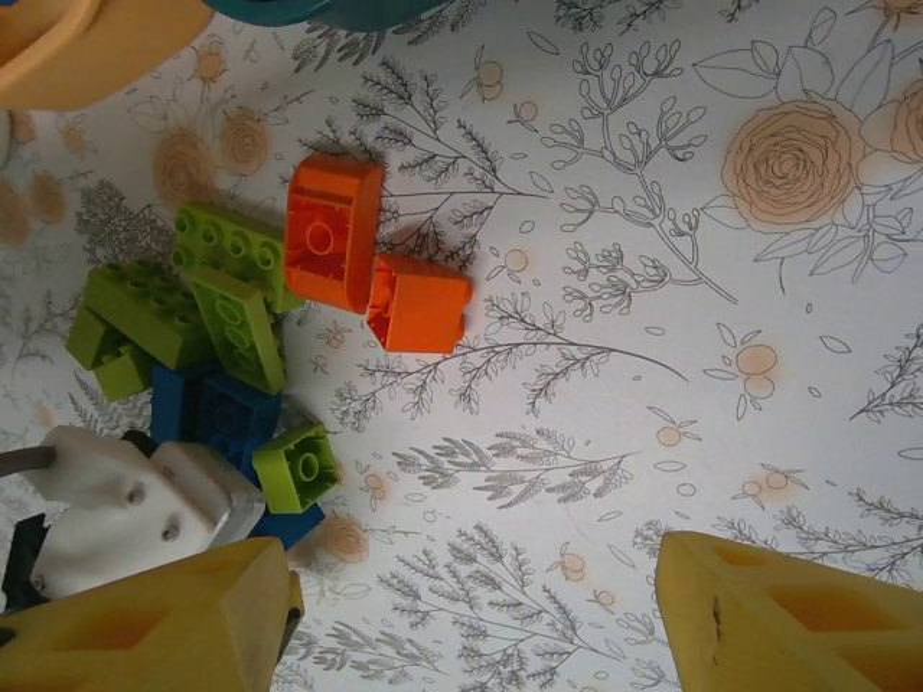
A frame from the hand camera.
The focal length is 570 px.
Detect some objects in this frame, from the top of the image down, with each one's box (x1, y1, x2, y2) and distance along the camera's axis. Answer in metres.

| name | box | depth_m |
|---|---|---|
| orange toy block | [286, 154, 384, 314] | 0.218 |
| green toy block | [172, 203, 304, 313] | 0.245 |
| orange toy block | [366, 254, 473, 353] | 0.213 |
| green toy block | [85, 261, 215, 369] | 0.265 |
| green toy block | [189, 267, 286, 395] | 0.247 |
| green toy block | [66, 303, 130, 371] | 0.281 |
| green toy block | [94, 343, 154, 402] | 0.276 |
| blue toy block | [195, 372, 281, 486] | 0.269 |
| green toy block | [252, 424, 339, 515] | 0.260 |
| blue toy block | [249, 505, 324, 551] | 0.273 |

